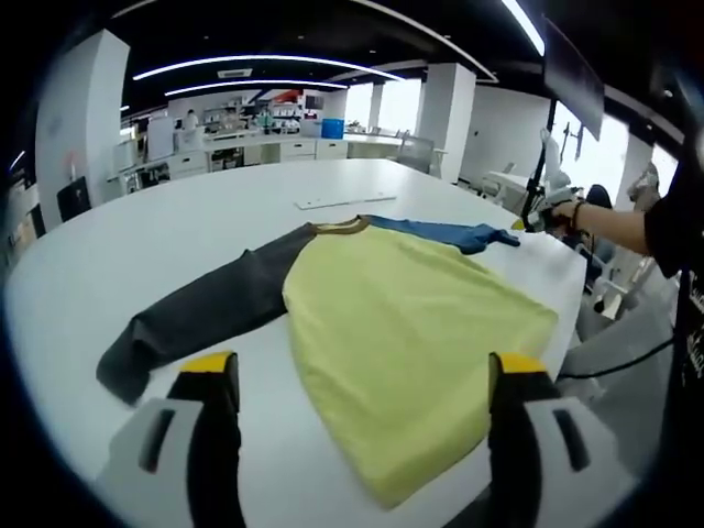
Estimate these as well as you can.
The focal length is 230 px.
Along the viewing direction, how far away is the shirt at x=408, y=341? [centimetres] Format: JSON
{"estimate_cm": 24.3}

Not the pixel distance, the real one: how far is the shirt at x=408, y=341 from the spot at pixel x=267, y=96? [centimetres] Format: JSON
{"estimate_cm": 718.0}

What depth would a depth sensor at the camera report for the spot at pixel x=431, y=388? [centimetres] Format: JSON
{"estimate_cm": 19.5}

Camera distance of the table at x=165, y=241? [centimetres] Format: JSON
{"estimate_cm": 35.0}

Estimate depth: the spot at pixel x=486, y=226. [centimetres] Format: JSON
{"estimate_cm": 52.0}

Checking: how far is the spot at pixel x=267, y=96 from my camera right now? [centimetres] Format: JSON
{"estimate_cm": 497.7}

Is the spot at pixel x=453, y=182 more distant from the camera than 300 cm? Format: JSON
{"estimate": true}

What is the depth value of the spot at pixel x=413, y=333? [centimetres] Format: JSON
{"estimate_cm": 25.3}

